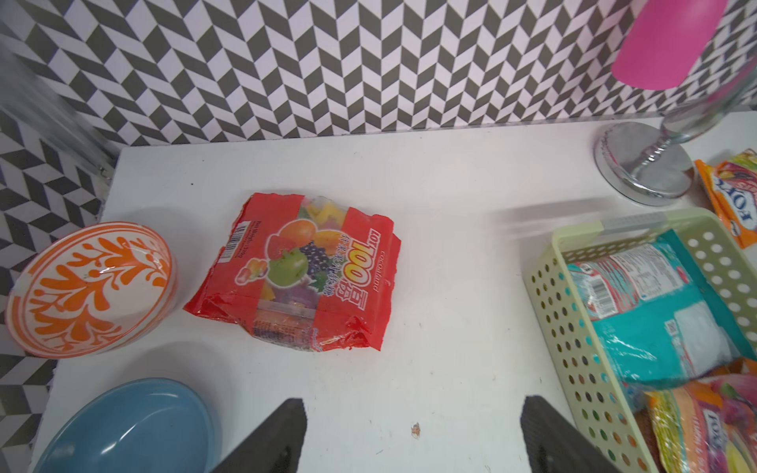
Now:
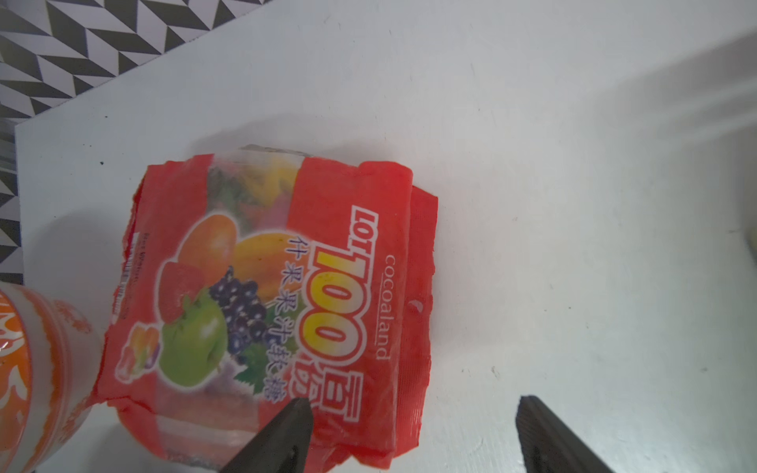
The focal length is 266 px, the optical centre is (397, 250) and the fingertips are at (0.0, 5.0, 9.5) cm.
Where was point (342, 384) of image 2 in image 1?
[359, 294]
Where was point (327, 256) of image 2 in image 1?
[357, 244]
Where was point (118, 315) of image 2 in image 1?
[231, 256]
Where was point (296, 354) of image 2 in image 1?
[340, 278]
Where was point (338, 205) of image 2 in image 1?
[364, 227]
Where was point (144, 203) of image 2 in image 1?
[251, 208]
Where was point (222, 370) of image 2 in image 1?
[303, 281]
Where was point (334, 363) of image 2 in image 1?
[357, 285]
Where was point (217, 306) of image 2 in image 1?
[304, 255]
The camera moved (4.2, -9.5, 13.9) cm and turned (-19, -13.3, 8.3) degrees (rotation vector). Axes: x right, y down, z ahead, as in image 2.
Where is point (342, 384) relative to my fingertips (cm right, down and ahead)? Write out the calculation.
Same point in image 1: (359, 294)
Lens distortion: small
With the camera's turn undone = (359, 294) rotated by (19, 13.3, -8.3) degrees = (422, 205)
Disparity in y = 205 - 384 = -179 px
Pixels from centre = 205 - 250 = -45 px
Depth = (focal length * move down - pixels from centre * move ahead) / disparity = (266 * (-9.5) - (-45) * 13.9) / (-179) = (-2527 - (-625.5)) / (-179) = -1901.5 / (-179) = 10.6 cm
Right of the camera ~ -2.2 cm
Down from the camera ~ 5.0 cm
Offset = (right, down, depth) - fingertips = (-2.2, 5.0, 10.6) - (0.0, 5.0, 9.5) = (-2.2, 0.0, 1.1) cm
Between the fingers? maybe
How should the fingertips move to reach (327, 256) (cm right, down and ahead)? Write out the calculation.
Same point in image 1: (357, 244)
Lens distortion: small
With the camera's turn undone = (357, 244) rotated by (19, 13.3, -8.3) degrees = (412, 154)
Disparity in y = 154 - 256 = -102 px
Pixels from centre = 154 - 250 = -96 px
Depth = (focal length * move down - pixels from centre * move ahead) / disparity = (266 * (-9.5) - (-96) * 13.9) / (-102) = (-2527 - (-1334.4)) / (-102) = -1192.6 / (-102) = 11.7 cm
Right of the camera = (x - centre x) * depth / focal length = (327 - 397) * 11.7 / 266 = -3.1 cm
Down from the camera = (y - centre y) * depth / focal length = (256 - 250) * 11.7 / 266 = 0.3 cm
Offset = (right, down, depth) - fingertips = (-3.1, 0.3, 11.7) - (0.0, 5.0, 9.5) = (-3.1, -4.7, 2.2) cm
Between the fingers? no
